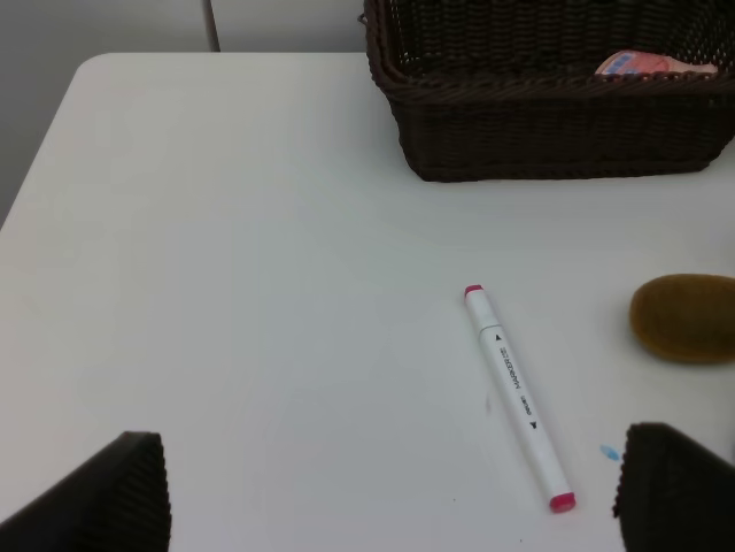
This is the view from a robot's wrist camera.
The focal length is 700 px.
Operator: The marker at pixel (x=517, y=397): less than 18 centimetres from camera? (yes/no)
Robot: no
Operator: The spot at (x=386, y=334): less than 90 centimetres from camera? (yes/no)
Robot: yes
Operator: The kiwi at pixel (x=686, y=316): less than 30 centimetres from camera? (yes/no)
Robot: no
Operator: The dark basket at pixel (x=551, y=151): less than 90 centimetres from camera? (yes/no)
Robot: yes
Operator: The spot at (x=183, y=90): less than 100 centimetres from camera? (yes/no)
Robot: yes
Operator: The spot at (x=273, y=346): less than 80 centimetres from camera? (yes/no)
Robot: yes
